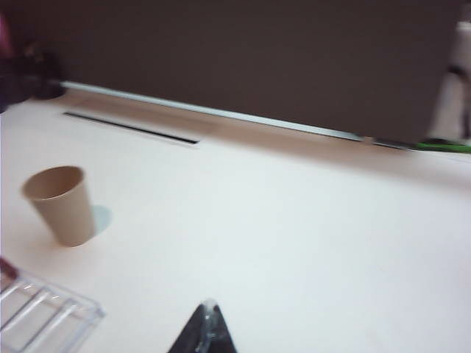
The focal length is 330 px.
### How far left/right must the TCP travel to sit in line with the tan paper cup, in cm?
21.8 centimetres to the left

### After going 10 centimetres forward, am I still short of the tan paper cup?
yes

